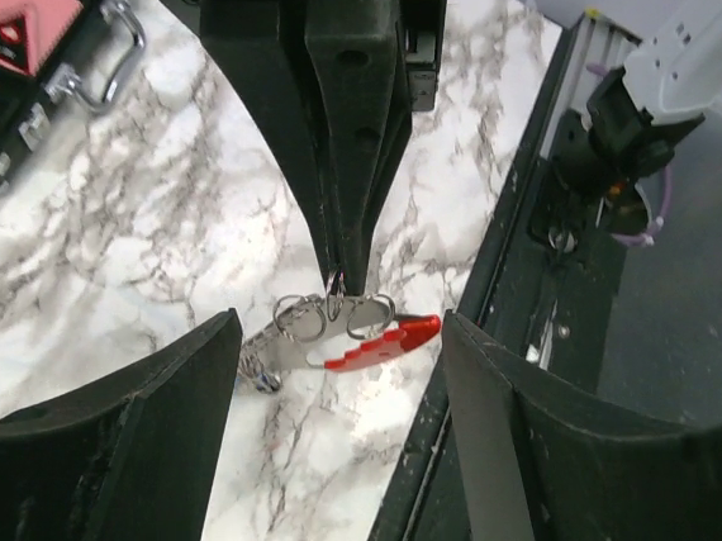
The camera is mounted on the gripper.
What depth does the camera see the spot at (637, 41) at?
~0.692 m
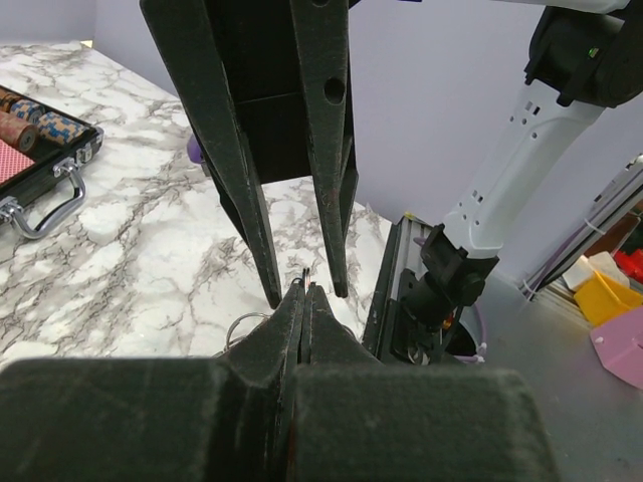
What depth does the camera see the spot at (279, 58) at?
~0.146 m
